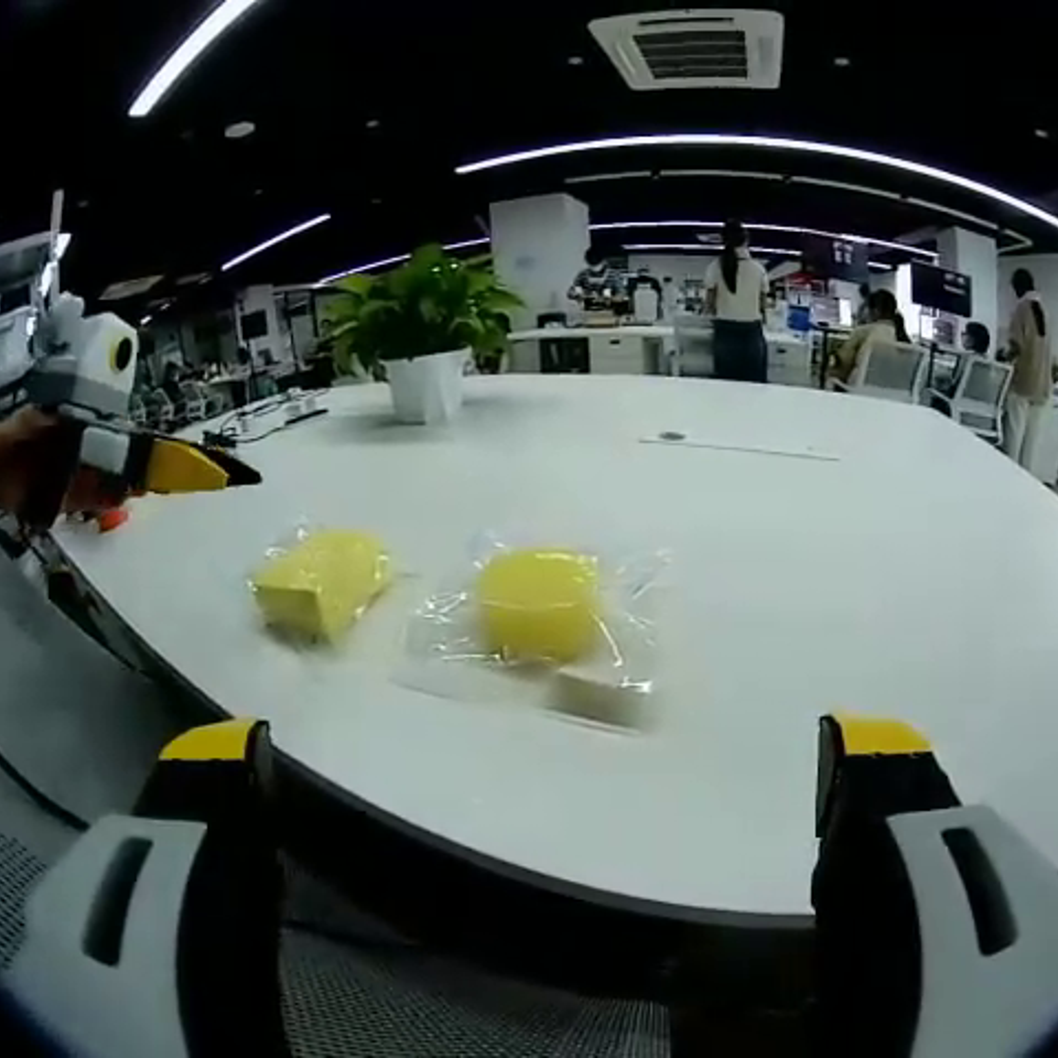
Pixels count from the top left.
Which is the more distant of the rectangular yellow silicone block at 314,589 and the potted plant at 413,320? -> potted plant
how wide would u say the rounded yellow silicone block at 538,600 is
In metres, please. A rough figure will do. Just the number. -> 0.07
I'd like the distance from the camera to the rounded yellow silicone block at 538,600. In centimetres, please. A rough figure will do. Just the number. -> 26
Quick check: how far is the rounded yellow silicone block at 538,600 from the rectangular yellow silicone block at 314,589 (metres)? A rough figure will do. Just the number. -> 0.15
